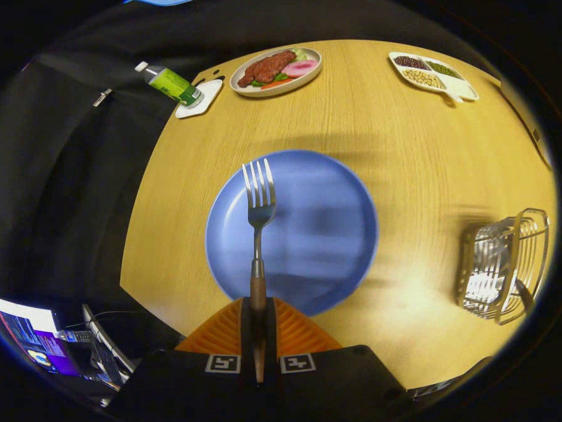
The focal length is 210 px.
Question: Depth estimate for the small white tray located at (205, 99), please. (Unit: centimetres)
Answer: about 42.1 centimetres

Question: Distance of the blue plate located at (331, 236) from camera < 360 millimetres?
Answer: yes

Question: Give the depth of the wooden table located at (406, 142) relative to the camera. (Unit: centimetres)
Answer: about 21.3 centimetres

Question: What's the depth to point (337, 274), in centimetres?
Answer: about 20.0 centimetres

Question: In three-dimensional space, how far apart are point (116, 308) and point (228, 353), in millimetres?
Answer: about 1065 millimetres

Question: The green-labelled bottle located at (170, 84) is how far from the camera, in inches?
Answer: about 13.1 inches

